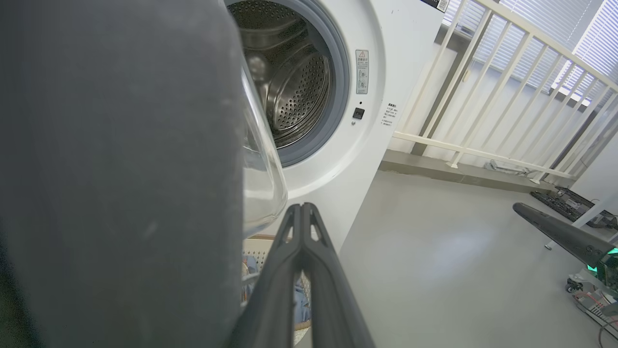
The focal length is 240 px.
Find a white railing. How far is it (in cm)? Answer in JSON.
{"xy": [556, 122], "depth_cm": 150.1}
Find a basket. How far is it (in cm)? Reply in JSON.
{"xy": [256, 245], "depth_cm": 55.9}
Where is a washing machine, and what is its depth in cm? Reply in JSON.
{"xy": [338, 52], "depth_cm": 41.8}
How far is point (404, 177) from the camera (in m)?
1.416
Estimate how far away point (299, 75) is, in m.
0.701
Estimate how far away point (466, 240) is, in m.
0.994
